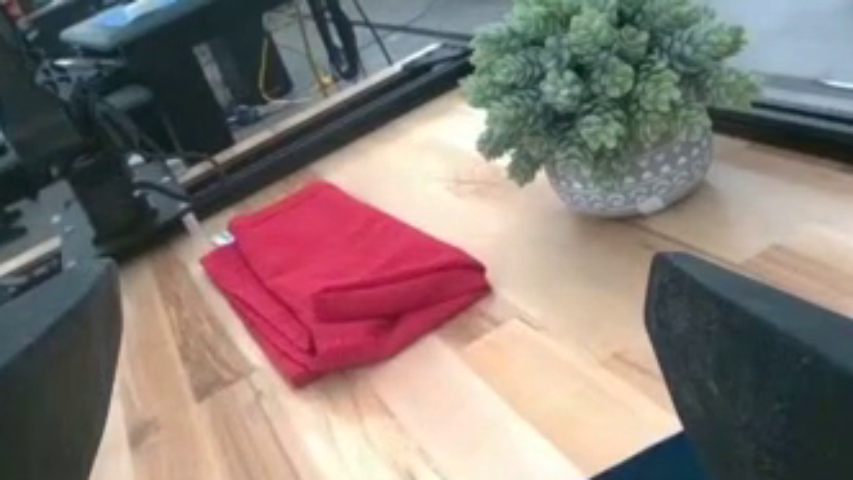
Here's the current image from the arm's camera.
<question>Advance the TCP 49 cm along its approach direction: would it remain short of the red cloth at (335,322)?
A: No B: Yes</question>
<answer>A: No</answer>
